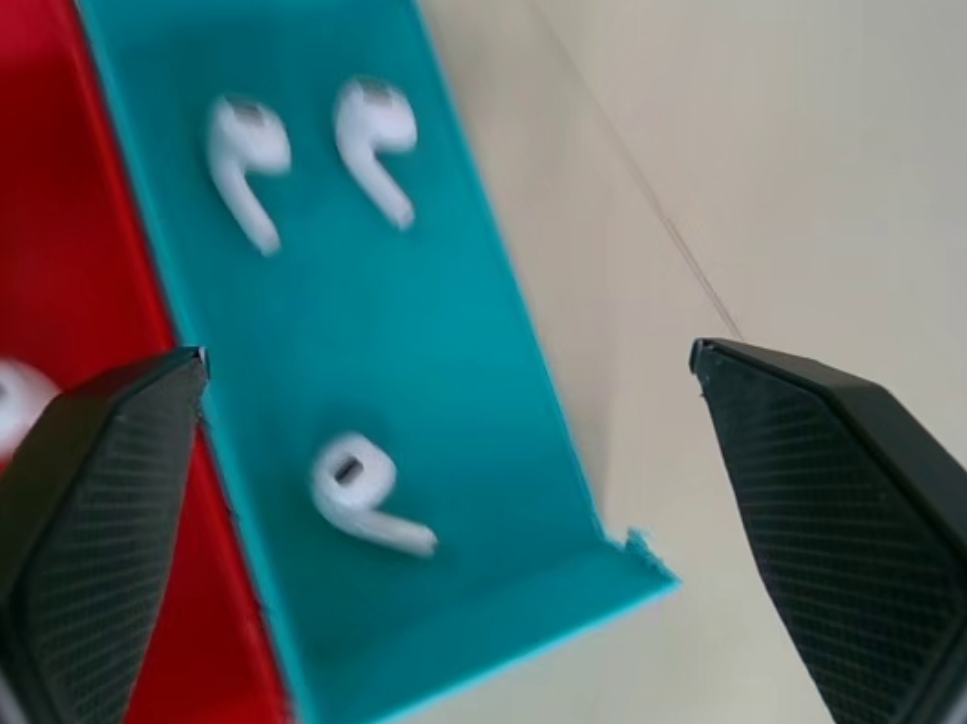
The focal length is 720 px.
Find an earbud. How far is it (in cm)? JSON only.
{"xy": [354, 475], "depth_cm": 18.4}
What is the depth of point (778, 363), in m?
0.084
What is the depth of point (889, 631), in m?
0.063
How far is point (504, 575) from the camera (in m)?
0.196
